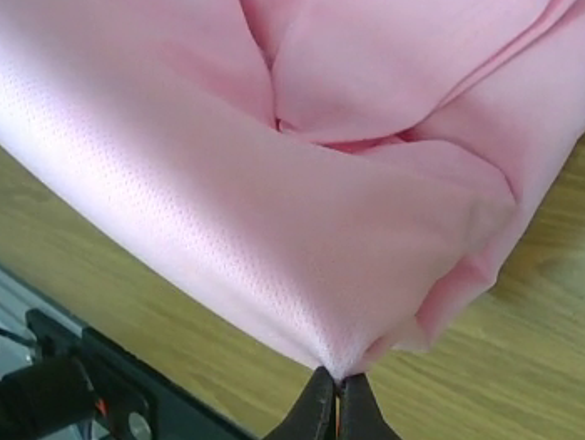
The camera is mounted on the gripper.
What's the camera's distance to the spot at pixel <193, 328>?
Somewhere near 463 mm.
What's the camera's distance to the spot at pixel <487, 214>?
Somewhere near 235 mm.
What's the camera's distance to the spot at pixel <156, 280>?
Somewhere near 482 mm.
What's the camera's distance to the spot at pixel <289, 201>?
Somewhere near 166 mm.
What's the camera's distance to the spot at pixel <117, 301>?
Somewhere near 531 mm.
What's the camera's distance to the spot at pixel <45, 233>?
Somewhere near 592 mm.
